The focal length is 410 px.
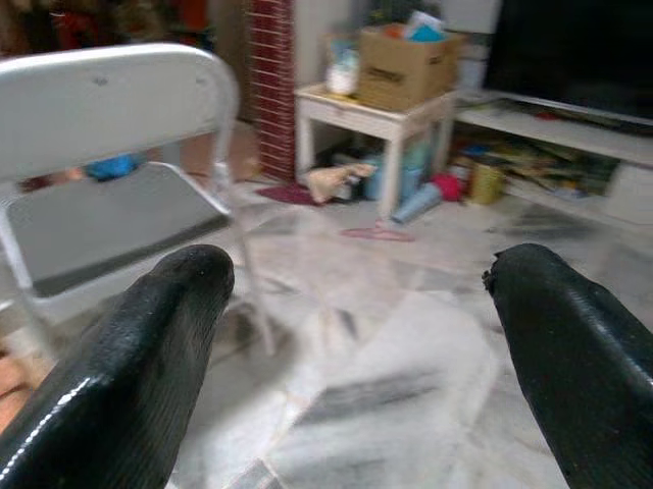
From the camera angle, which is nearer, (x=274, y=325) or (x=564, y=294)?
(x=564, y=294)

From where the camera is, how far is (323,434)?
2.886 ft

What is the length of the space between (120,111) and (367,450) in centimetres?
76.5

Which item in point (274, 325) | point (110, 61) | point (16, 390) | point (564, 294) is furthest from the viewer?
point (274, 325)

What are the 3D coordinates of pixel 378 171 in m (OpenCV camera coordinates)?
(0.189, -0.248, 1.503)

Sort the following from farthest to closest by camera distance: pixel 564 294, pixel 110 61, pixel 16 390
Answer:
pixel 16 390, pixel 110 61, pixel 564 294

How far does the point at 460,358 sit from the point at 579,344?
102.3cm

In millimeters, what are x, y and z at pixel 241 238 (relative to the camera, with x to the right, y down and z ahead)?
(-177, -2, 856)

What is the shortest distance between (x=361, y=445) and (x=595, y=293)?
2.882ft

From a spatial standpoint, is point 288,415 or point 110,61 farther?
point 288,415

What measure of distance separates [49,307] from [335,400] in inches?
23.68

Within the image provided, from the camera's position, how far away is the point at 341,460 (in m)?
0.838

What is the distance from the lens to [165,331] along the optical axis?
0.065m

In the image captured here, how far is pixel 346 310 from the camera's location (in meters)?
1.147

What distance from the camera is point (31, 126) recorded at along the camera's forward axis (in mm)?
521

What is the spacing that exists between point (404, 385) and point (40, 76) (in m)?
0.878

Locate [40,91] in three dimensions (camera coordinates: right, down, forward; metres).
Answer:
(-0.347, -0.181, 0.497)

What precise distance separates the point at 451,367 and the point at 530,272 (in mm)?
989

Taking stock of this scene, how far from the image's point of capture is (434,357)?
1014 millimetres

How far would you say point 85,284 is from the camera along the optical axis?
26.65 inches

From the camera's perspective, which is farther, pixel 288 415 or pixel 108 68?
pixel 288 415

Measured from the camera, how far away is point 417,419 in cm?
88.5

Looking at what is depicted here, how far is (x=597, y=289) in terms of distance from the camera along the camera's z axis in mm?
75
